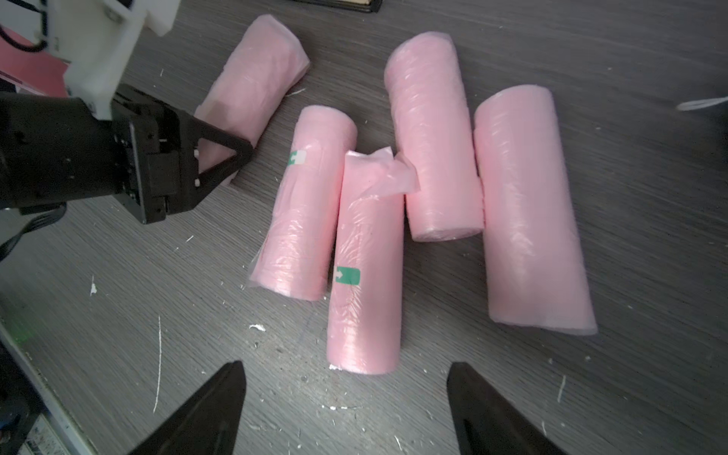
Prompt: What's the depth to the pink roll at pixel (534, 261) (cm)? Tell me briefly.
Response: In camera coordinates, the pink roll at pixel (534, 261) has a depth of 14.4 cm.

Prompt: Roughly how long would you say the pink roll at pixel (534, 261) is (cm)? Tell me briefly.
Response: Taking its longest dimension, the pink roll at pixel (534, 261) measures about 13.5 cm.

